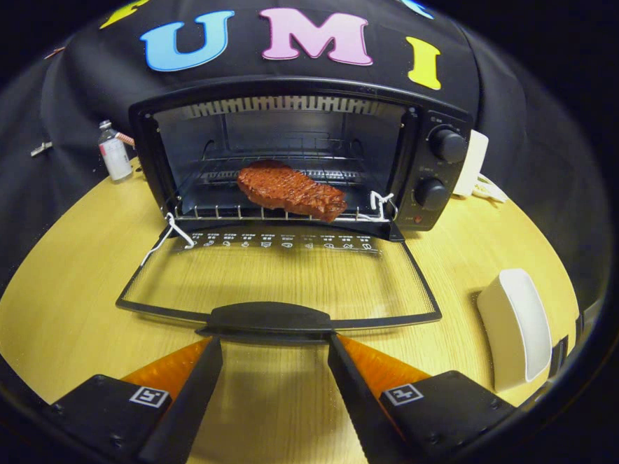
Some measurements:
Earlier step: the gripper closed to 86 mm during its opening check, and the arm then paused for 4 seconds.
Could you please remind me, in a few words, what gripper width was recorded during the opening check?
It was 86 mm.
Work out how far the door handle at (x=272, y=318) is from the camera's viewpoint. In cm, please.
14.4cm
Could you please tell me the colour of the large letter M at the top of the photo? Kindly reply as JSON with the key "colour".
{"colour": "pink"}
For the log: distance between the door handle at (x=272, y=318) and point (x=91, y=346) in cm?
19.7cm
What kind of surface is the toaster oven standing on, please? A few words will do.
A light wooden table
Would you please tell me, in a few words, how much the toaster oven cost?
Sorry, the photo can't show that.
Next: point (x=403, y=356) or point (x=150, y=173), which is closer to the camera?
Point (x=403, y=356)
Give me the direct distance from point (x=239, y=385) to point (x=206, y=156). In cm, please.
32.9cm
